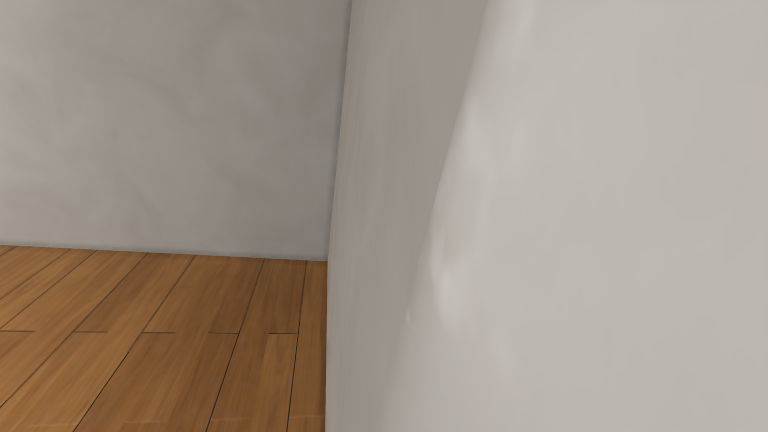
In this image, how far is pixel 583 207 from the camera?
0.114m

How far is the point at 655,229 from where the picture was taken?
3.51 inches

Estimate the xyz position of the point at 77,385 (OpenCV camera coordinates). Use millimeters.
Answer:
(-1167, 645, 1299)

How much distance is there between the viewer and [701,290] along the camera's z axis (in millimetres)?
77

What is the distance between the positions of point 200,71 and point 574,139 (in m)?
2.094

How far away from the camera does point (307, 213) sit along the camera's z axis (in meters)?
2.199

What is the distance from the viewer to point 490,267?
171mm

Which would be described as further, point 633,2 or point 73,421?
point 73,421

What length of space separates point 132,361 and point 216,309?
1.353ft

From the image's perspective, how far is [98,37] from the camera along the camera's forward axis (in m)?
1.670

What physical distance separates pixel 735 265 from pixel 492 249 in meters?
0.101

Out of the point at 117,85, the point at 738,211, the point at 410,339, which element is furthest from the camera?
the point at 117,85

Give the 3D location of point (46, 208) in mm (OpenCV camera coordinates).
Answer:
(-1938, -43, 1960)

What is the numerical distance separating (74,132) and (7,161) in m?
0.401

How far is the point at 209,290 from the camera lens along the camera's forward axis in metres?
1.907

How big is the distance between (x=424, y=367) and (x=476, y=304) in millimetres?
100

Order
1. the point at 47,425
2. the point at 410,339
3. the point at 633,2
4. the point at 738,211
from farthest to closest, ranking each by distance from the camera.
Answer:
the point at 47,425 → the point at 410,339 → the point at 633,2 → the point at 738,211

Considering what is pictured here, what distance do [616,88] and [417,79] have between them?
258 mm

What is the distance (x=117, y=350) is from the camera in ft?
4.808

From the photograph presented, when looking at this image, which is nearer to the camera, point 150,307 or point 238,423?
point 238,423

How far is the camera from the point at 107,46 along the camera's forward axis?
1.690 metres

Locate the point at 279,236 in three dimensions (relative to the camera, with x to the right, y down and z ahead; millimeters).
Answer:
(-685, 134, 2237)

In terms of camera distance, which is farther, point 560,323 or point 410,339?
point 410,339
